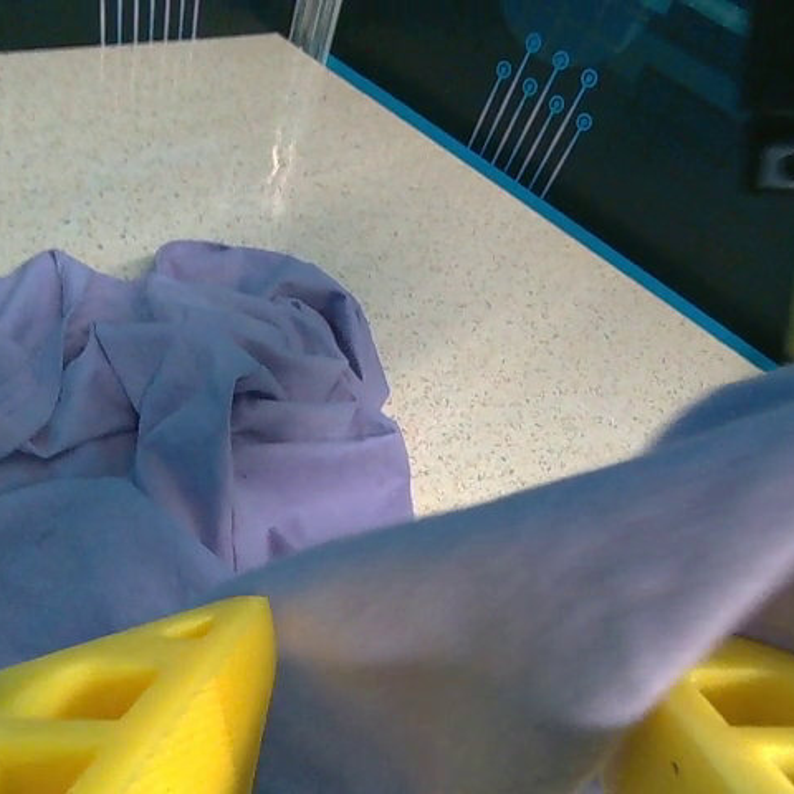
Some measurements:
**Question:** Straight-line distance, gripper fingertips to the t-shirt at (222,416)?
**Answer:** Approximately 22 cm

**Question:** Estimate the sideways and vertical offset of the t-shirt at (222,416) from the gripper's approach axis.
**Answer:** Left by 9 cm, down by 7 cm

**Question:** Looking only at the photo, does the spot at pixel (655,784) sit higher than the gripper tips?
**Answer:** No

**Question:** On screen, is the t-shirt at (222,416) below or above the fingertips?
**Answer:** Above

